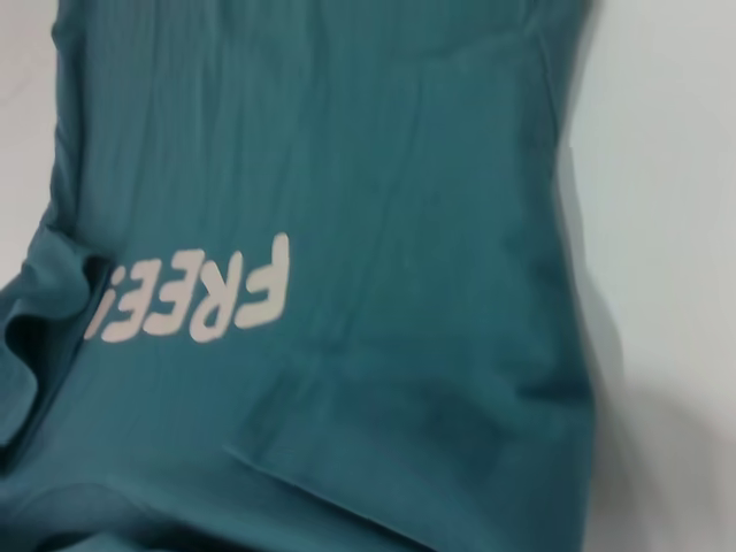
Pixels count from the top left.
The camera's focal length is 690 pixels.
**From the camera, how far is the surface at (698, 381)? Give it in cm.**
about 21.8 cm

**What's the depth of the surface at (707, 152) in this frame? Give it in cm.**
about 22.5 cm

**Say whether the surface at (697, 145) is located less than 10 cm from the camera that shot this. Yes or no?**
no

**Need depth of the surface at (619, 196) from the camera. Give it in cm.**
about 24.4 cm

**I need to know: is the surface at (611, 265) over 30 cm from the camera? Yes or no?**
no

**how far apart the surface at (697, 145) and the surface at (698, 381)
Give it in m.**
about 0.076 m

